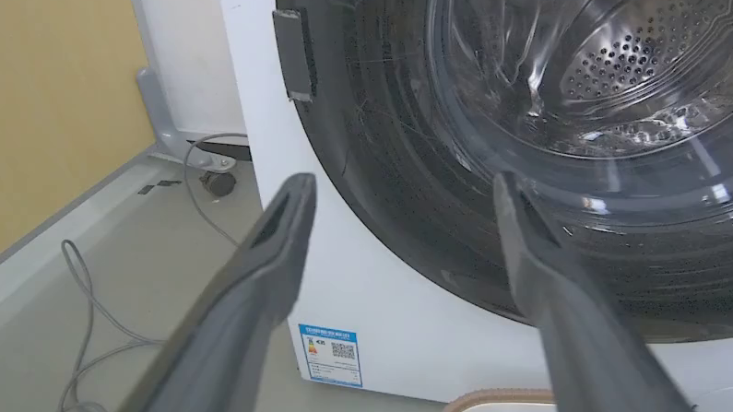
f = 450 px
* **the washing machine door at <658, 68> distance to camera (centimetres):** 31.6
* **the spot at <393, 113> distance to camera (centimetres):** 32.7
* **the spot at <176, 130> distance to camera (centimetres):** 105.8
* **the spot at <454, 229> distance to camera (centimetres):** 36.2
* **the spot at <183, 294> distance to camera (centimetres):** 78.9
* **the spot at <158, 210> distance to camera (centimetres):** 99.3
